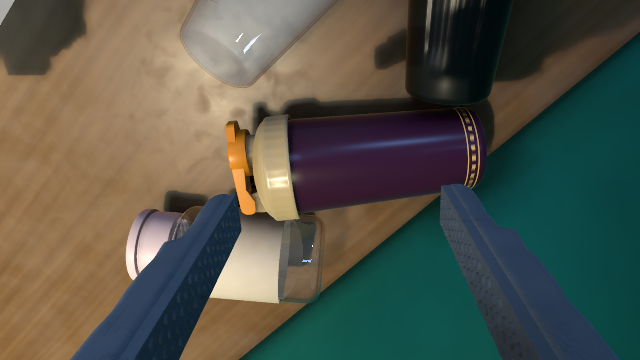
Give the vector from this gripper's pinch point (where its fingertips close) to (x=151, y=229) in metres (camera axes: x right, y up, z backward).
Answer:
(-0.159, -0.033, -0.206)

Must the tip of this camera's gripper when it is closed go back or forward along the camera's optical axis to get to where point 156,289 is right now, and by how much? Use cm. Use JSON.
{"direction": "back", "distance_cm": 6.0}

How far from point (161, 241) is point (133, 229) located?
28 mm

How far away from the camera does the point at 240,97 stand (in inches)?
15.13

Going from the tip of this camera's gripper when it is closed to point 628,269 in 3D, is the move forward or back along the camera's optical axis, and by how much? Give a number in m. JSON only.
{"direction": "forward", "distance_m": 0.045}

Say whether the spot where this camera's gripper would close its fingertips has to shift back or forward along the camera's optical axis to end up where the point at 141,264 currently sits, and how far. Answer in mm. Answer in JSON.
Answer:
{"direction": "forward", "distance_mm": 202}

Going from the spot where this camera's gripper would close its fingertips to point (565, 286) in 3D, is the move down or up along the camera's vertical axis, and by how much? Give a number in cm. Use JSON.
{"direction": "down", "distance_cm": 4.9}

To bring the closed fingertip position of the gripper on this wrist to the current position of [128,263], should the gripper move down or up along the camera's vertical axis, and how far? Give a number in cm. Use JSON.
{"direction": "down", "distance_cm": 6.3}

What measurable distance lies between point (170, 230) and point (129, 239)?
35 millimetres

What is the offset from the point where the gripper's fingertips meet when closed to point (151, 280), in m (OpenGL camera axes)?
(-0.053, -0.016, 0.056)

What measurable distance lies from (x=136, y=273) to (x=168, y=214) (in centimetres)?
5.9

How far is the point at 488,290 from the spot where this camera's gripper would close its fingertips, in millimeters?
72

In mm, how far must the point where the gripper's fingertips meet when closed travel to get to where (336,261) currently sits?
290

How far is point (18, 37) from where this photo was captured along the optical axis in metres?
0.375

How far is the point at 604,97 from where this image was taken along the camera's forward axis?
1.066 feet

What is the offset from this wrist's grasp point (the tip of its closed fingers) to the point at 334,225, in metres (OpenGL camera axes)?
(0.008, -0.036, -0.263)

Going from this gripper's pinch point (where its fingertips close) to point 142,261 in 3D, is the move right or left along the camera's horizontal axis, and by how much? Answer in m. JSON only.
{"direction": "left", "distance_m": 0.165}

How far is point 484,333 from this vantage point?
0.254 m

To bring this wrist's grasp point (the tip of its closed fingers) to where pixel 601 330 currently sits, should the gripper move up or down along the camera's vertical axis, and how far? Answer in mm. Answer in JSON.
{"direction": "down", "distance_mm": 62}

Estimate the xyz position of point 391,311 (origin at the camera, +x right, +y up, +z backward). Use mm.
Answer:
(59, -109, -343)
